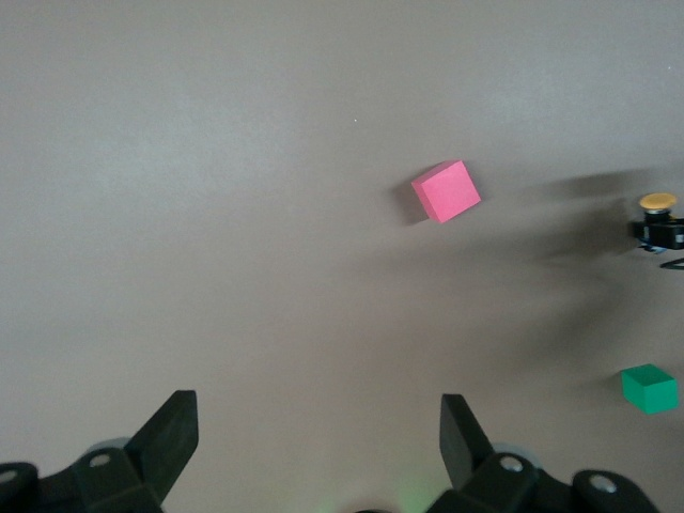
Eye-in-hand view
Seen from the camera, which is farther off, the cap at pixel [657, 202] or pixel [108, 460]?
the cap at pixel [657, 202]
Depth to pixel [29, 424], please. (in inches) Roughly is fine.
25 inches
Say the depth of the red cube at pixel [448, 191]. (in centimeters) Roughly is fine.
53 centimeters
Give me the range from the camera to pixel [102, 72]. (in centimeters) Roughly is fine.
53 centimeters
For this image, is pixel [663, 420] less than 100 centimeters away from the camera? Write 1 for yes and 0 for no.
1
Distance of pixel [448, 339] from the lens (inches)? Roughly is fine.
25 inches
